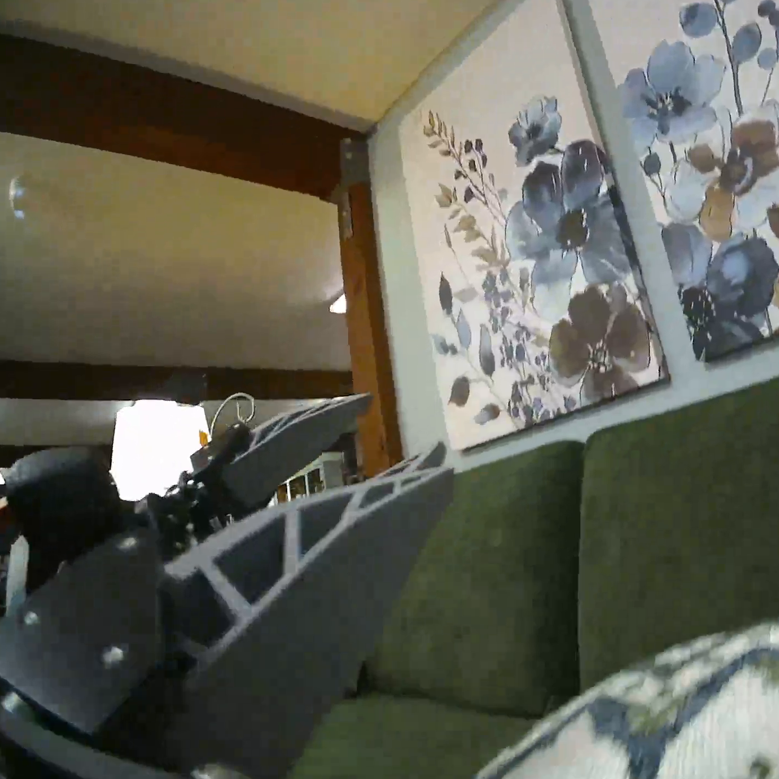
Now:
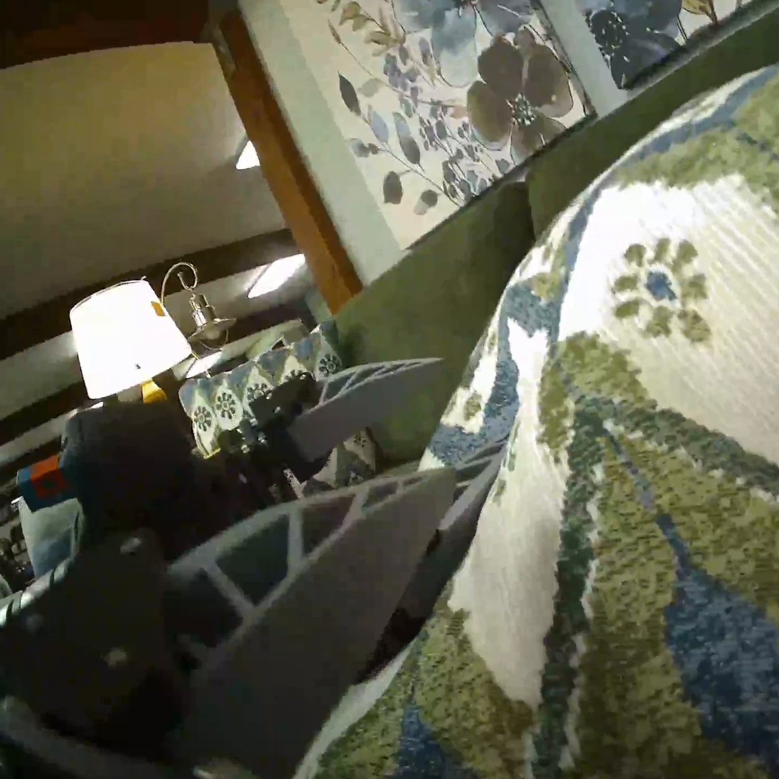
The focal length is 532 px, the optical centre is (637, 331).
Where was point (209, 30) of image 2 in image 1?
[337, 193]
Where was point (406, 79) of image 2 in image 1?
[500, 298]
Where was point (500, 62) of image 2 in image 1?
[589, 309]
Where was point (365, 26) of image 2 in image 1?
[476, 240]
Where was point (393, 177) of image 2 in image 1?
[463, 381]
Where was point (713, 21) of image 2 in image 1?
out of view
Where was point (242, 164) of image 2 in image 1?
[335, 307]
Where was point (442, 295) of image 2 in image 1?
[471, 539]
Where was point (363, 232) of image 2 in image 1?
[421, 420]
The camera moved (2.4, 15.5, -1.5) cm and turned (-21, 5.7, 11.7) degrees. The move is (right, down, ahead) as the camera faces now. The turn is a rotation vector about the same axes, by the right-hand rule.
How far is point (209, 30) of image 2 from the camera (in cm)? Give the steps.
In image 1: (337, 193)
Lens distortion: too large to triangulate
Depth ≈ 166.0 cm
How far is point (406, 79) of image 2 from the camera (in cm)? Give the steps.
In image 1: (500, 298)
Lens distortion: too large to triangulate
Depth ≈ 136.8 cm
